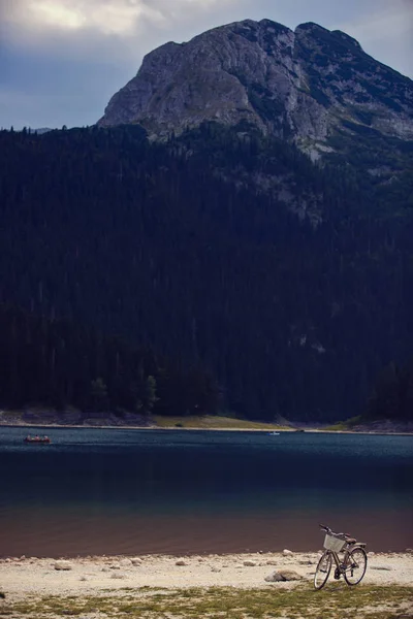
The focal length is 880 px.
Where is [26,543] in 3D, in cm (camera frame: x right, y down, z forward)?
(-1145, 1486, 5609)

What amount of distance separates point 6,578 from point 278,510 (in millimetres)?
37492

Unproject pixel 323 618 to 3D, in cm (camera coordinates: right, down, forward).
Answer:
(421, 1110, 3169)

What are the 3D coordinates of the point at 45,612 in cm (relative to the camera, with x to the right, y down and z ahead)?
(-605, 1142, 3328)

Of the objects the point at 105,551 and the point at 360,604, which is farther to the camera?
the point at 105,551

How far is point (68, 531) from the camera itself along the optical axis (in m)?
61.2

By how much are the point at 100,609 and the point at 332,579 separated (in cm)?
1260

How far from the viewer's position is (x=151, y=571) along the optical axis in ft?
151

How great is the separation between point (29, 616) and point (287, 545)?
29.6m

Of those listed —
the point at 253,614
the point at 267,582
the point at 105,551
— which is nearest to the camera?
the point at 253,614

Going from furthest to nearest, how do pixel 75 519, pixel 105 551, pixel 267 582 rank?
pixel 75 519 > pixel 105 551 > pixel 267 582

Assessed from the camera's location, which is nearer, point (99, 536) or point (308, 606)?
point (308, 606)

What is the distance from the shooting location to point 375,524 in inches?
2753

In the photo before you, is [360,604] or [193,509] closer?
[360,604]

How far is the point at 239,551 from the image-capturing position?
5612cm

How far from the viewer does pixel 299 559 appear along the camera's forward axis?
5172 cm

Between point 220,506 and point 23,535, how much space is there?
76.6 ft

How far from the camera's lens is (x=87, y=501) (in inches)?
3063

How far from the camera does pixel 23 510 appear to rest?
70125 millimetres

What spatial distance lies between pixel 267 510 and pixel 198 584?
35.9 meters

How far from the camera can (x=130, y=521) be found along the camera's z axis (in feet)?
220

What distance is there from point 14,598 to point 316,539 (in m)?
30.0

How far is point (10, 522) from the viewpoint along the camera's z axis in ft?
212
